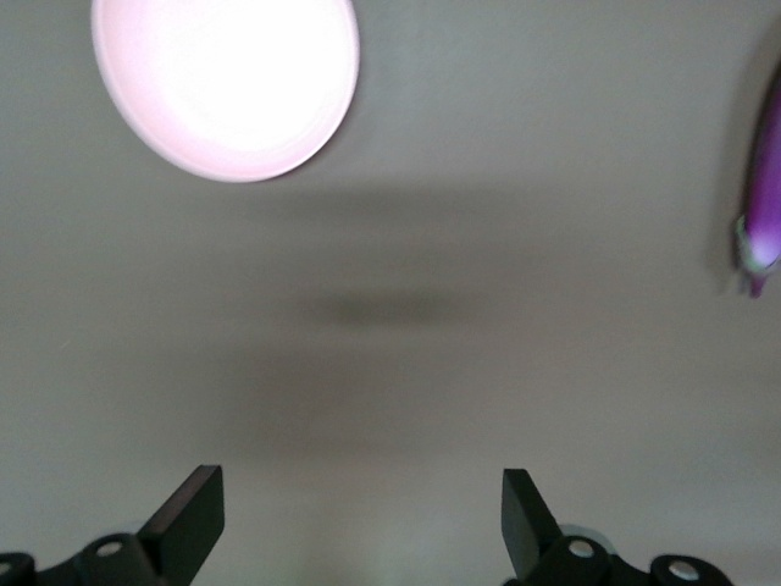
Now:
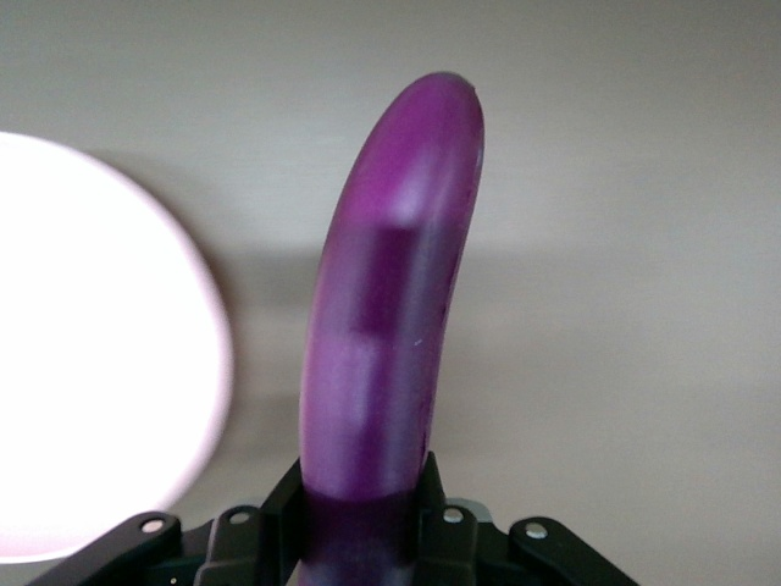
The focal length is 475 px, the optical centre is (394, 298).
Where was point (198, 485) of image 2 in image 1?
[333, 144]
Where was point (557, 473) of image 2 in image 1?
[555, 140]
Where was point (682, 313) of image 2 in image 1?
[644, 26]
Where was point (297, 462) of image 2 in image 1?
on the gripper
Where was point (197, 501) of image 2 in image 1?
[332, 155]
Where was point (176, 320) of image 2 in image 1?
[324, 24]
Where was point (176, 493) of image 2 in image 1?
[326, 138]
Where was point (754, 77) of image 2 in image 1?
out of view
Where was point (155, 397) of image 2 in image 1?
[310, 79]
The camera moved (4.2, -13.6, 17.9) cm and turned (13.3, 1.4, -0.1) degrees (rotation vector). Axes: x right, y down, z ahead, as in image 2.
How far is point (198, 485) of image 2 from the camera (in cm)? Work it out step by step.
Same point in image 1: (333, 144)
Lens distortion: small
Without the rotation = (333, 144) rotated by (-13.3, -1.4, 0.1) degrees = (324, 259)
Disparity in y = 259 - 485 = -226 px
Pixels from centre = 259 - 298 = -39 px
Depth = (focal length · move down - pixels from centre · move ahead) / disparity = (475 · (-13.6) - (-39) · 17.9) / (-226) = (-6460 - (-698.1)) / (-226) = -5761.9 / (-226) = 25.5 cm
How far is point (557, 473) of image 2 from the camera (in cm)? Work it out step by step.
Same point in image 1: (555, 140)
Lens distortion: small
Without the rotation = (555, 140) rotated by (-13.3, -1.4, 0.1) degrees = (535, 257)
Disparity in y = 257 - 473 = -216 px
Pixels from centre = 257 - 298 = -41 px
Depth = (focal length · move down - pixels from centre · move ahead) / disparity = (475 · (-13.6) - (-41) · 17.9) / (-216) = (-6460 - (-733.9)) / (-216) = -5726.1 / (-216) = 26.5 cm
